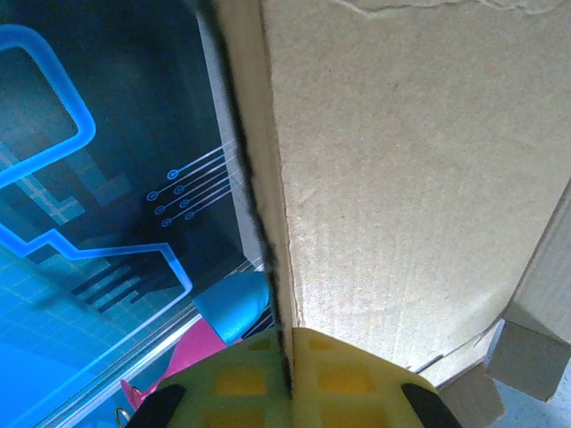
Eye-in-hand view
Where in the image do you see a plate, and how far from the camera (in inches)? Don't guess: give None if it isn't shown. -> None
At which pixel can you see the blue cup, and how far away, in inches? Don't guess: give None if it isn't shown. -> <234, 308>, 18.0 inches
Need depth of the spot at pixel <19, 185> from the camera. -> 14.1 inches
